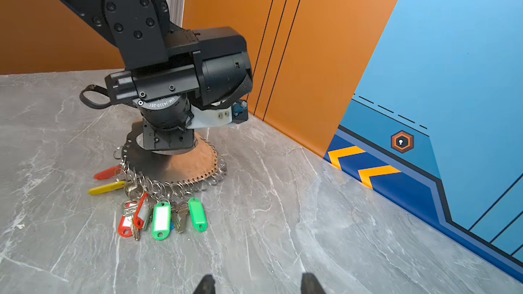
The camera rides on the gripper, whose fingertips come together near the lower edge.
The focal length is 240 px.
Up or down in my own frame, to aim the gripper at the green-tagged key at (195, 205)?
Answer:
The gripper should go down.
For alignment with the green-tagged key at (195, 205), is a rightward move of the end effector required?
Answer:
nope
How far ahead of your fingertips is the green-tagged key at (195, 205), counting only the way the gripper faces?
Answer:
I'd say 21.5 centimeters.
